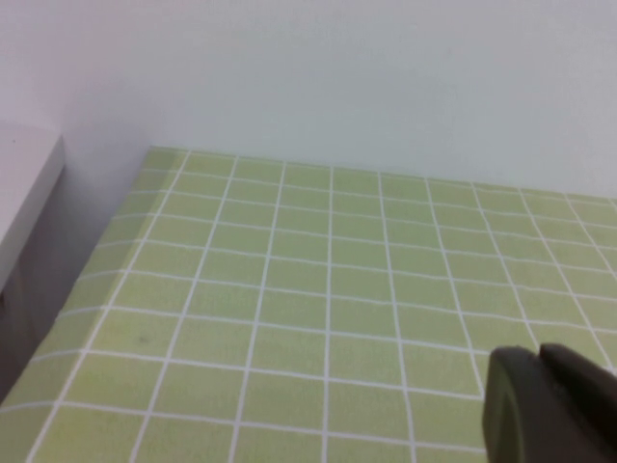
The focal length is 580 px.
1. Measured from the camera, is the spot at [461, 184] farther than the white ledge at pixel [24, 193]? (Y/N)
Y
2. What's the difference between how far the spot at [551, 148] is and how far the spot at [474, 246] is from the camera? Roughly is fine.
The spot at [551, 148] is farther by 7 cm.
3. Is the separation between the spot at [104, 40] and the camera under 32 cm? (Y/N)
N
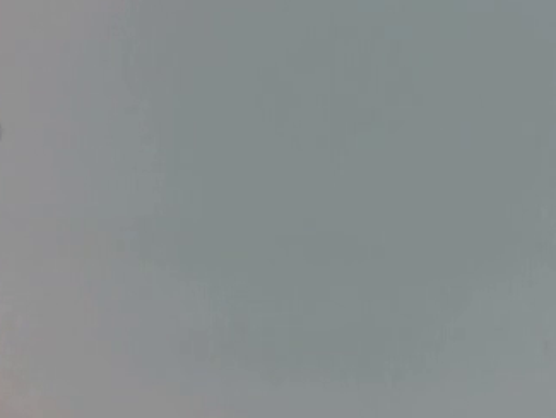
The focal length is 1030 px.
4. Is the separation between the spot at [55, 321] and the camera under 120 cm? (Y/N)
Y
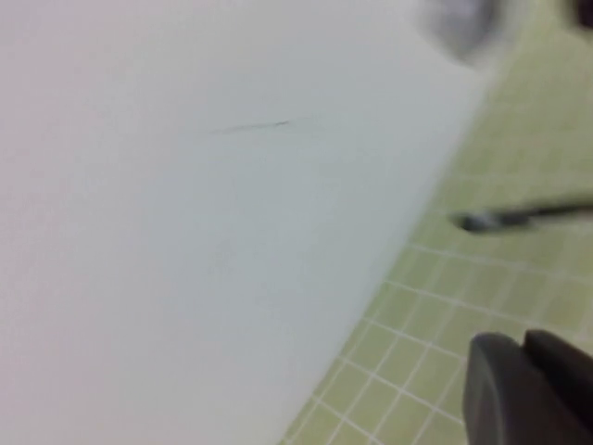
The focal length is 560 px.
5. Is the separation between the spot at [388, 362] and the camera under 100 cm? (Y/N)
Y
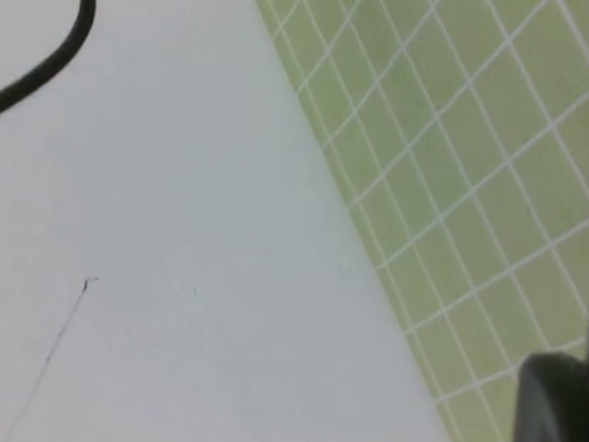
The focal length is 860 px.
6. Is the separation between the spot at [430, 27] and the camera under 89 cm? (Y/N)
Y
